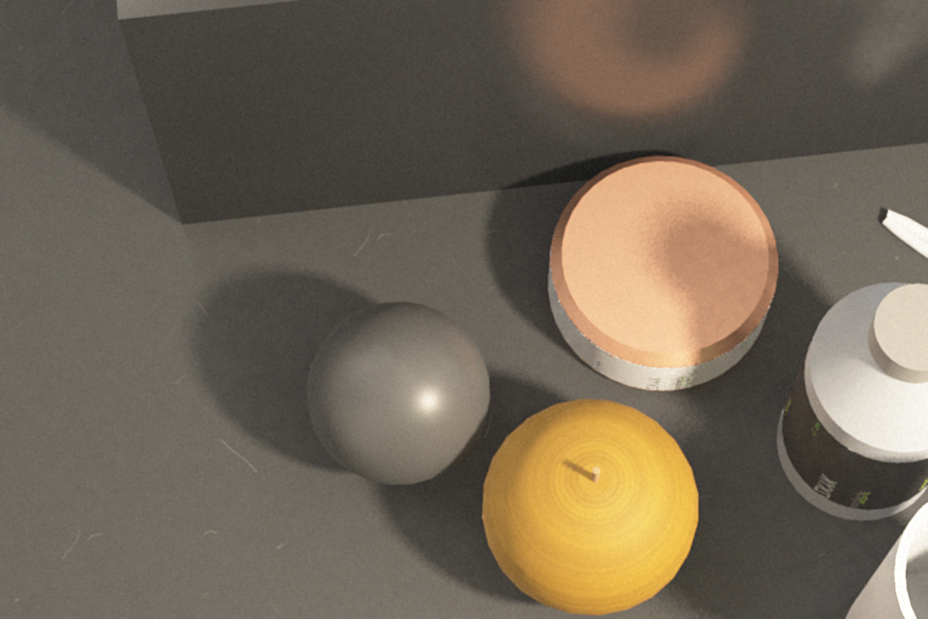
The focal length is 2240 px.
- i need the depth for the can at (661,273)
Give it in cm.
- 83.1 cm
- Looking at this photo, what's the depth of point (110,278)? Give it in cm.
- 86.9 cm
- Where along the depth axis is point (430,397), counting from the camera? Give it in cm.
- 78.6 cm
